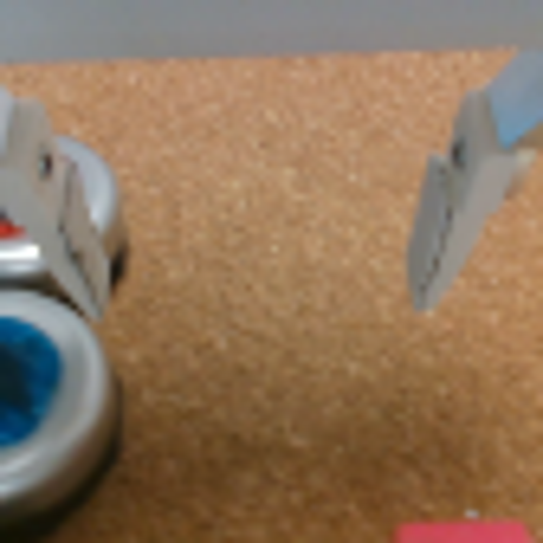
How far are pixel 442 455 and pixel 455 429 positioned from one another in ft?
0.04

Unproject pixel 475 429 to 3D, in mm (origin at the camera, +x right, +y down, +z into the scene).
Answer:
(69, 55, 240)

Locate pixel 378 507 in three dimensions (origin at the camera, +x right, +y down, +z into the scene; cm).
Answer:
(3.2, 7.6, 22.1)

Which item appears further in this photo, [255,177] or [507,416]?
[255,177]

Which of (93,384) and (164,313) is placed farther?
(164,313)

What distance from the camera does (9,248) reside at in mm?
235

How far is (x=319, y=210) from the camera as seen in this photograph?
0.30 metres

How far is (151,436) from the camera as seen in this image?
23.1cm

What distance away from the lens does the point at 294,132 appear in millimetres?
332

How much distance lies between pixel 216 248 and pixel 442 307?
9.5cm

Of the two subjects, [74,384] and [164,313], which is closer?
[74,384]

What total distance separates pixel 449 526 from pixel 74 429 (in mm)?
108

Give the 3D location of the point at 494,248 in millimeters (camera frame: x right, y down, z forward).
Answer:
(93, -10, 292)

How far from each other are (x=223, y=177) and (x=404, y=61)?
0.444 feet

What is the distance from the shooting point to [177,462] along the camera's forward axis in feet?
0.74

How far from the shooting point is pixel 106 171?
0.843ft

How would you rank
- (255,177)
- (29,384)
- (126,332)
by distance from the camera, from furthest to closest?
(255,177)
(126,332)
(29,384)

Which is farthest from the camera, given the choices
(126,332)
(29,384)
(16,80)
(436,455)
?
(16,80)

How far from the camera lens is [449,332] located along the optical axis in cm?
26.4

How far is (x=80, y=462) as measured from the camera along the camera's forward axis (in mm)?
200

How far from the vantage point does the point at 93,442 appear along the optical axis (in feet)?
0.66

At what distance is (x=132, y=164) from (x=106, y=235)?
0.249 feet

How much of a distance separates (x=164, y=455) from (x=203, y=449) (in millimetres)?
13
